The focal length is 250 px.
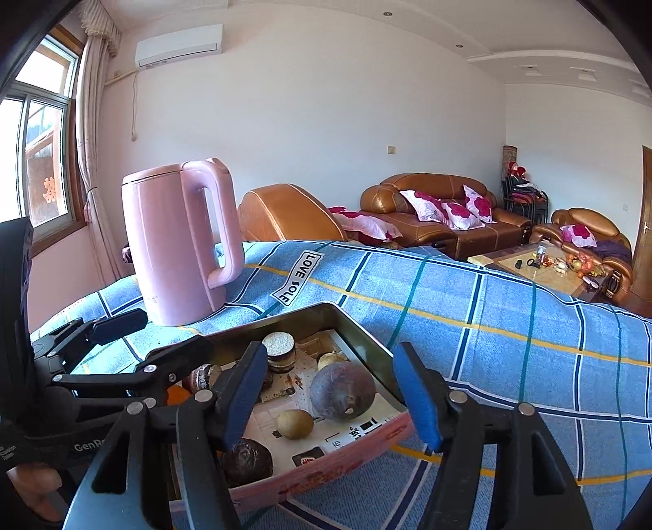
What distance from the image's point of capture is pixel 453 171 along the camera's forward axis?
8.975 ft

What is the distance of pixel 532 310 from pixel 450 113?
3383 millimetres

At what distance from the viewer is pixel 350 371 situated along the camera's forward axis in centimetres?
17.1

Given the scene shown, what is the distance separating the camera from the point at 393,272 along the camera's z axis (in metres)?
0.32

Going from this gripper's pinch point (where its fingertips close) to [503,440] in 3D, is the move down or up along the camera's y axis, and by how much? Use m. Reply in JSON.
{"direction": "down", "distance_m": 0.020}

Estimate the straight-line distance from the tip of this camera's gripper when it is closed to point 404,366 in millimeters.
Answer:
41

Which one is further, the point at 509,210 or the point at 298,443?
the point at 509,210

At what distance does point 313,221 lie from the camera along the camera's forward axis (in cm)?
105.4

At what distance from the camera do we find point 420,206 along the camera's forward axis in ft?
6.60

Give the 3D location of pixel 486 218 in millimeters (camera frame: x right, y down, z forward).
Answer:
(1782, -708, 2357)

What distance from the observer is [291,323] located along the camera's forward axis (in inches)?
9.87

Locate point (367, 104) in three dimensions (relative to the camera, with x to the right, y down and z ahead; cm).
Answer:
(39.0, -179.0, 205.3)

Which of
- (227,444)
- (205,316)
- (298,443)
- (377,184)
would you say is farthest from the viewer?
(377,184)

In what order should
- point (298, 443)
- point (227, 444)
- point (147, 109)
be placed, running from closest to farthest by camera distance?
point (227, 444) → point (298, 443) → point (147, 109)

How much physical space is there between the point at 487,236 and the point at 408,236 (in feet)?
3.19

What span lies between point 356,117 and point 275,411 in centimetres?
257.7

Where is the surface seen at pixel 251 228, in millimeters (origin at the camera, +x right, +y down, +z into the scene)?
(-446, -301, 1378)

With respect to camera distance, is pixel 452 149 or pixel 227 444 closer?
pixel 227 444

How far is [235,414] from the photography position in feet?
0.25

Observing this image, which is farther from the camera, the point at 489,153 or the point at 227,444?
the point at 489,153

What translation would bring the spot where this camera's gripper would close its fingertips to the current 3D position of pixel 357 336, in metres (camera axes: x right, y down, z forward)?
(0.026, 0.016, 0.103)

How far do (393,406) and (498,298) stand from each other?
7.06 inches

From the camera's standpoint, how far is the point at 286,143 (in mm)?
1959

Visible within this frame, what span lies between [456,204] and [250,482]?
2.67 meters

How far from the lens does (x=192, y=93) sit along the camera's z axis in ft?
4.72

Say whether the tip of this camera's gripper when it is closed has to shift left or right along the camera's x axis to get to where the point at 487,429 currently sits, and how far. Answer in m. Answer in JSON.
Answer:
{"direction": "right", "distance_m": 0.053}

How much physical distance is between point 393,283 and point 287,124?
7.059ft
